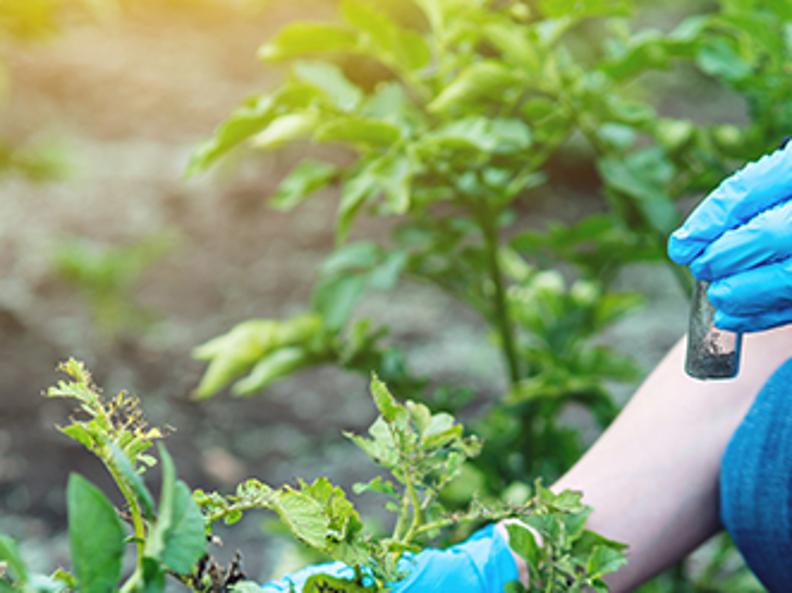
Find the depth of the test tube at x=709, y=343. Answer in a sentence. -> The test tube at x=709, y=343 sits 592 mm from the camera.
Find the depth of the surface at x=764, y=214. Answer in a sentence. -> The surface at x=764, y=214 sits 573 mm from the camera.
Find the depth of the surface at x=601, y=474. Answer in a sentence. -> The surface at x=601, y=474 sits 664 mm from the camera.
Find the depth of the surface at x=671, y=453. Answer in a sentence. -> The surface at x=671, y=453 sits 673 mm from the camera.
Find the depth of the surface at x=766, y=53. Answer in a sentence. -> The surface at x=766, y=53 sits 797 mm from the camera.
